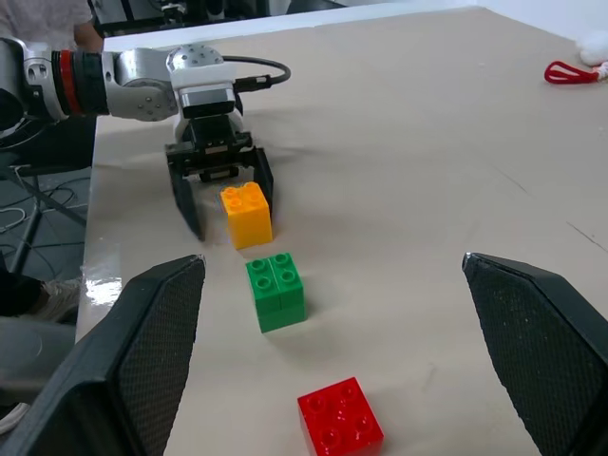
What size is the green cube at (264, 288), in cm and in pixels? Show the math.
Actual size ≈ 3.4 cm
Opposite edges: (258, 259), (270, 313)
Size in the image = √((270 - 258)² + (313 - 259)²) = 55 px
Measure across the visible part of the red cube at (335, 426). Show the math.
Actual size ≈ 3.2 cm
Opposite edges: (305, 438), (372, 413)
Size in the image = √((372 - 305)² + (438 - 413)²) = 72 px
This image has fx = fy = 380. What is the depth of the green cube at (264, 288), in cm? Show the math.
Depth = focal length · actual size / size in the image = 380 · 3.4 / 55 = 23.5 cm
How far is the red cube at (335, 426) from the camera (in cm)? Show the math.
Depth = focal length · actual size / size in the image = 380 · 3.2 / 72 = 16.9 cm
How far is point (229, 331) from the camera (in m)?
0.244
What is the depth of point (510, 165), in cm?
37.4
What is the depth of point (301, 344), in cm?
23.5
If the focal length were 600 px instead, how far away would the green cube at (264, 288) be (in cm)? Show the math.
Depth = focal length · actual size / size in the image = 600 · 3.4 / 55 = 37.1 cm
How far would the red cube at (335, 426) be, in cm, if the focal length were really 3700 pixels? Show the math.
Depth = focal length · actual size / size in the image = 3700 · 3.2 / 72 = 164.4 cm
